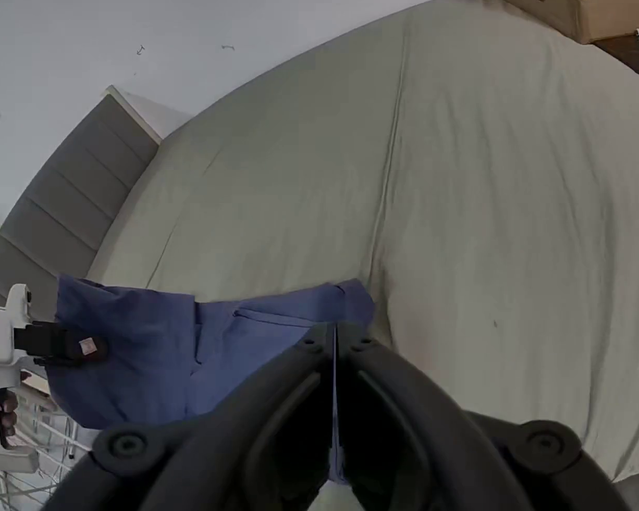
farther target (the point at (171, 14), the point at (455, 283)) - the point at (171, 14)
3D distance between the point at (244, 359) and the point at (379, 140) - 35.7 centimetres
nearer of the point at (244, 359) and the point at (216, 61) - the point at (244, 359)
the point at (379, 140) distance from lens - 42.0 centimetres
